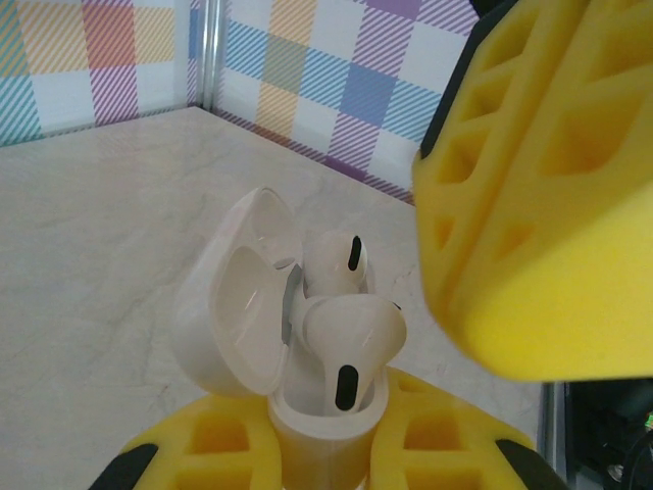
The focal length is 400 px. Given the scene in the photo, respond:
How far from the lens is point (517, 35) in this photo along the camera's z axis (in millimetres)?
70

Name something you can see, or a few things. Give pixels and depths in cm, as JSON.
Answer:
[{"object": "white charging case", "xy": [324, 434], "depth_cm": 6.1}]

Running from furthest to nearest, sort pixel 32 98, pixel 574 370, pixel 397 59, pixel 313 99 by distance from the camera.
1. pixel 313 99
2. pixel 397 59
3. pixel 32 98
4. pixel 574 370

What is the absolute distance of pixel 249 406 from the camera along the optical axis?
0.07 meters

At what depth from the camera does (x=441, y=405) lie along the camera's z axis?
2.69 inches

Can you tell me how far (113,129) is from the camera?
64.1 cm

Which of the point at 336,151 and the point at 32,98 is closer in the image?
the point at 32,98

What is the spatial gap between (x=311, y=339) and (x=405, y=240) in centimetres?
51.3

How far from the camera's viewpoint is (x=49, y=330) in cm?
32.5

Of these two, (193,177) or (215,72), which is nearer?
(193,177)

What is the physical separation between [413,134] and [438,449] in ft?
2.25

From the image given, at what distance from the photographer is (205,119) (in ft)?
2.48

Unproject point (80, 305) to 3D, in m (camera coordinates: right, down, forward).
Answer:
(-0.213, 0.053, 0.352)

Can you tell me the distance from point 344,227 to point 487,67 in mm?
487

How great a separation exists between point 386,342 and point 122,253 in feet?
1.34

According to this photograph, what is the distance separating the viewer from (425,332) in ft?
1.40

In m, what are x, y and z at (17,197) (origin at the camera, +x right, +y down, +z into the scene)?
(-0.344, -0.055, 0.450)

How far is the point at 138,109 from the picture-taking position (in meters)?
0.72
